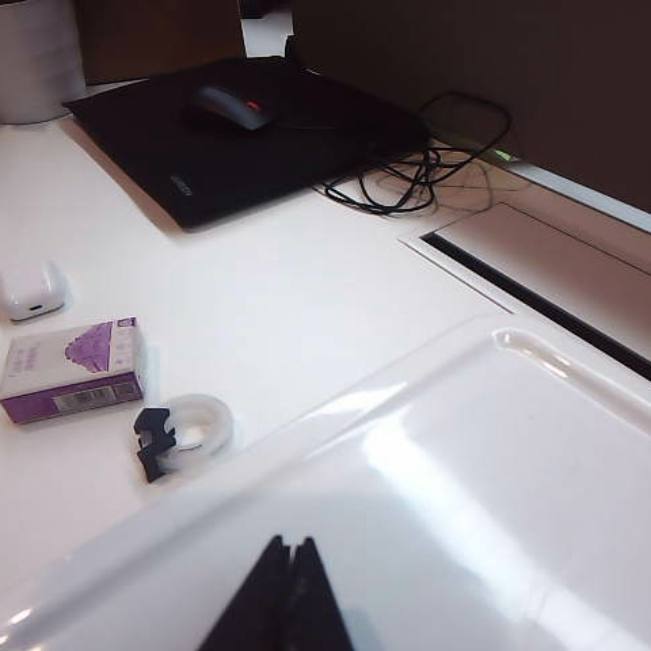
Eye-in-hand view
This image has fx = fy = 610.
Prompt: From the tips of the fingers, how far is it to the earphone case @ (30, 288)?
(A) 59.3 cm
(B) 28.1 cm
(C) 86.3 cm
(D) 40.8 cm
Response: (D) 40.8 cm

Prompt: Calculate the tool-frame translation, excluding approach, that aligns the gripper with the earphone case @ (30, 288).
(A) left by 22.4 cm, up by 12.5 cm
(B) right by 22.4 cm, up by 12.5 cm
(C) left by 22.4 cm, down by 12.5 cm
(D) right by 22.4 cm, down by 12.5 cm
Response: (C) left by 22.4 cm, down by 12.5 cm

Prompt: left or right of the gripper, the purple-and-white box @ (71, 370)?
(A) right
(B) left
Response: (B) left

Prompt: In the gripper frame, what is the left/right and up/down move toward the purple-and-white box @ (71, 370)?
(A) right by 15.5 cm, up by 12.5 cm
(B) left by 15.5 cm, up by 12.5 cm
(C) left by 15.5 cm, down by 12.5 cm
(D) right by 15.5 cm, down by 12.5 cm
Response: (C) left by 15.5 cm, down by 12.5 cm

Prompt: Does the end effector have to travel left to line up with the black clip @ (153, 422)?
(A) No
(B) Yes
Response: (B) Yes

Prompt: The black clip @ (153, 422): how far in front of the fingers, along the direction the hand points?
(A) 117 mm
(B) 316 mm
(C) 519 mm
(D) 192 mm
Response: (D) 192 mm

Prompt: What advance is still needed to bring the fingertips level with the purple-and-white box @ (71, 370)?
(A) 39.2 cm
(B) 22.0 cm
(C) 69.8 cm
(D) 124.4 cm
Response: (B) 22.0 cm

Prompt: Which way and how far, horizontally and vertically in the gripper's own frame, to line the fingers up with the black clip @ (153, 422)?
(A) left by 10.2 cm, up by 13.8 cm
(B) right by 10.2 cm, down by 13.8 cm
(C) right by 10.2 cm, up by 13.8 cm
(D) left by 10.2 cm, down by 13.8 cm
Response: (D) left by 10.2 cm, down by 13.8 cm

